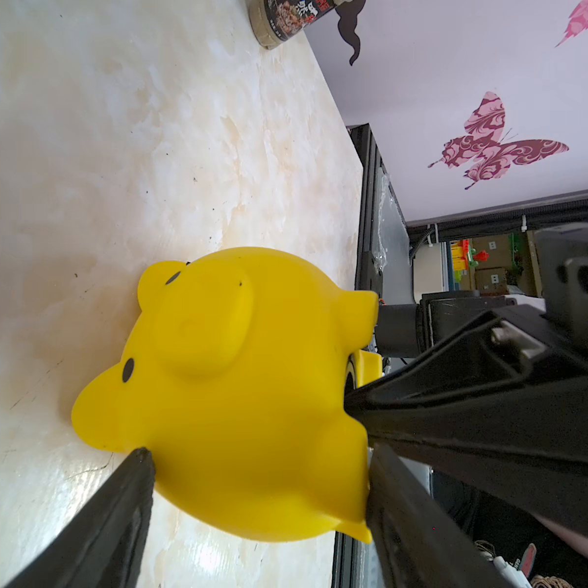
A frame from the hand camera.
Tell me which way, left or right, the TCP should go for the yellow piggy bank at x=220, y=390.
left
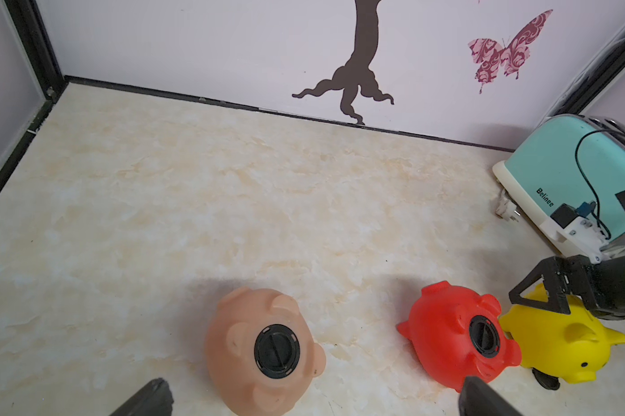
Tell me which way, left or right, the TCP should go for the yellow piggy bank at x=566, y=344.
right
